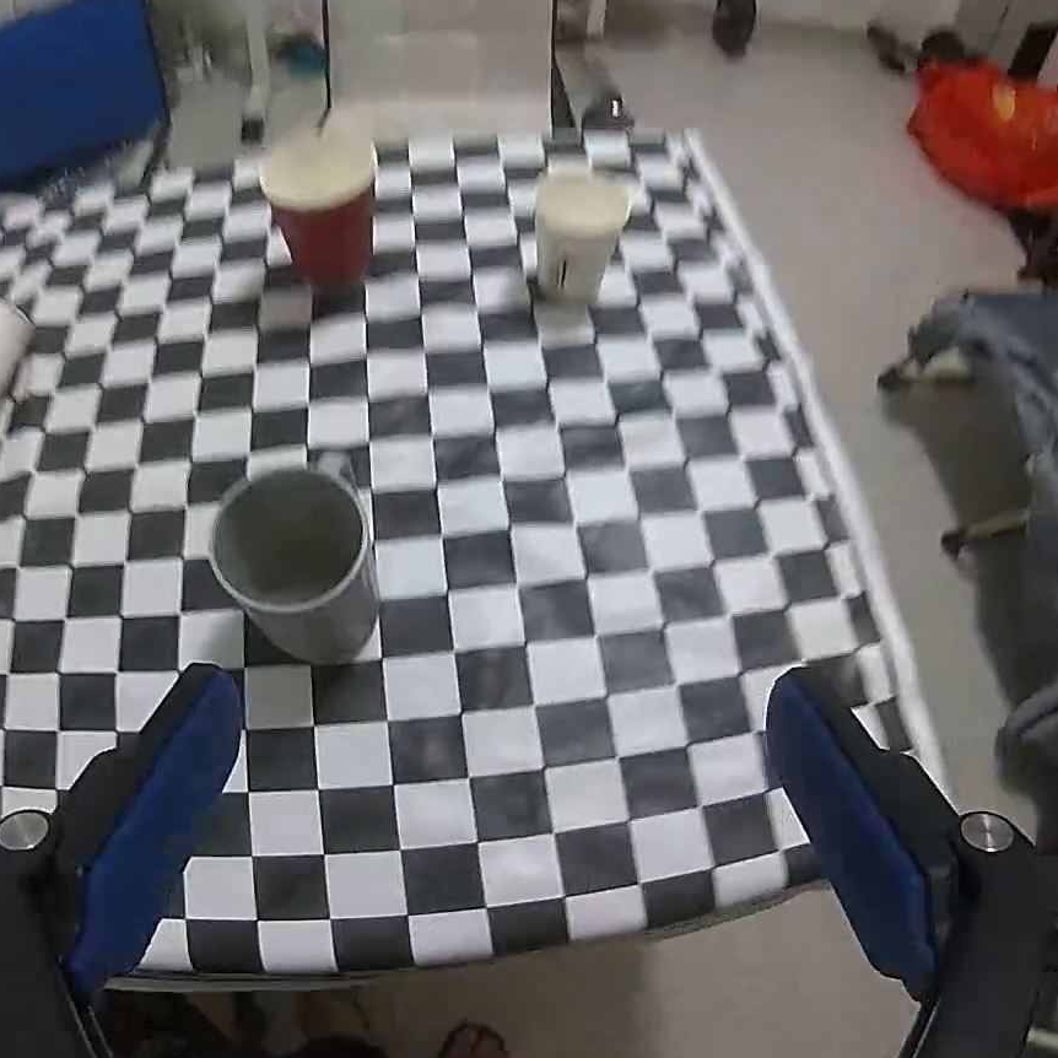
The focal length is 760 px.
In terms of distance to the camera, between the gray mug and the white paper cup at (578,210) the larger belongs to the white paper cup.
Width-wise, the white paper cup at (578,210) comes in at six centimetres.
